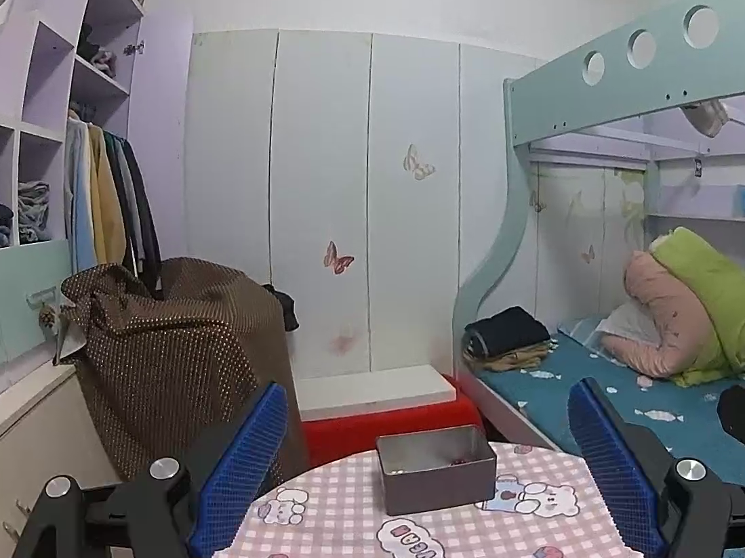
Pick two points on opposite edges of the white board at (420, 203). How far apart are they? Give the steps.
Real size ≈ 39.5 cm
Edges: (368, 203), (458, 203)
Size in pixels = 458 − 368 = 90 px
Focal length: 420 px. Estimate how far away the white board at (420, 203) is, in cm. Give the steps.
Distance from the camera = focal length × real size / size in pixels = 420 × 39.5 / 90 = 184.3 cm
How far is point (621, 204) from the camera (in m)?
2.10
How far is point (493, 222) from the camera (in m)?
1.89
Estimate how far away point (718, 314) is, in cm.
132.9
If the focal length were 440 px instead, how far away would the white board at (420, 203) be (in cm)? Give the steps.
Distance from the camera = focal length × real size / size in pixels = 440 × 39.5 / 90 = 193.1 cm
